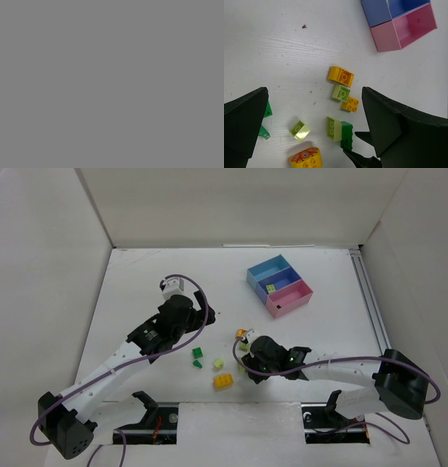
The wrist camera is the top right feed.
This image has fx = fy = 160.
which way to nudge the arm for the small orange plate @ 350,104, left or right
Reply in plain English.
To center on the small orange plate @ 350,104, the arm must translate right.

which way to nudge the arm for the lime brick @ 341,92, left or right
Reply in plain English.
To center on the lime brick @ 341,92, the arm must translate right.

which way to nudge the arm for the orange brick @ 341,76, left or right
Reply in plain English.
To center on the orange brick @ 341,76, the arm must translate right.

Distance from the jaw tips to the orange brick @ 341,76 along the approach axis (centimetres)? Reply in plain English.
In the pointing direction, the distance still to close between the jaws and the orange brick @ 341,76 is 13.9 centimetres.

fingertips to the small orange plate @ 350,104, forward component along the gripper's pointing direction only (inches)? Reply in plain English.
The approach depth from the fingertips to the small orange plate @ 350,104 is about 3.7 inches.

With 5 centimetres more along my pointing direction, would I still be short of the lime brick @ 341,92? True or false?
True

